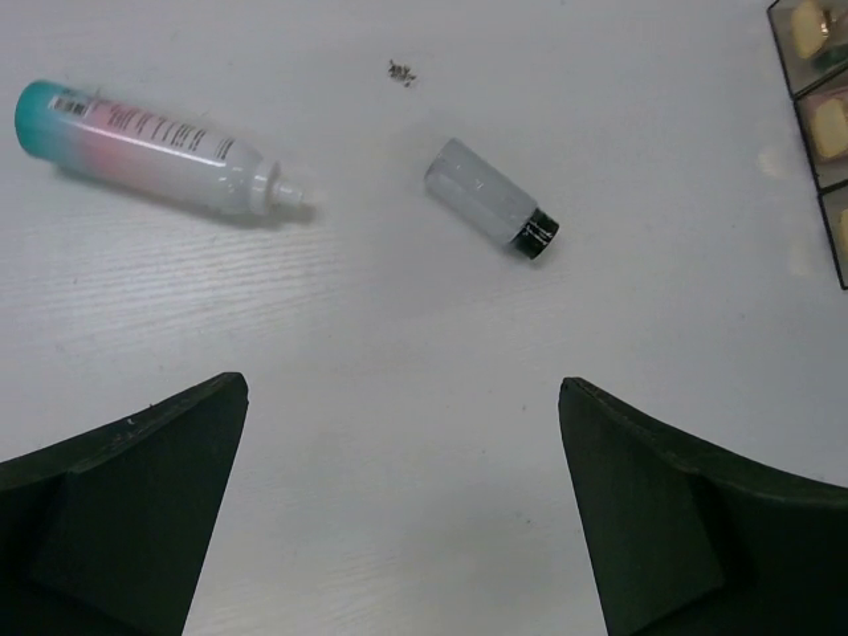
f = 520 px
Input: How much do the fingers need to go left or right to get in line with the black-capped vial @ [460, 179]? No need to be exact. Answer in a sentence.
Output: The left-right offset of the black-capped vial @ [460, 179] with respect to the end effector is 0.03 m right.
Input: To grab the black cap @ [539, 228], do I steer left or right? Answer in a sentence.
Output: Relative to my fingers, the black cap @ [539, 228] is on my right.
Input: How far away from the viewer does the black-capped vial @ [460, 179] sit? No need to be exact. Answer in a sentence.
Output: In this image, the depth of the black-capped vial @ [460, 179] is roughly 0.33 m.
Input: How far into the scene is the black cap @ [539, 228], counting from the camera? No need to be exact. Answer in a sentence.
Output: In camera coordinates, the black cap @ [539, 228] has a depth of 0.33 m.
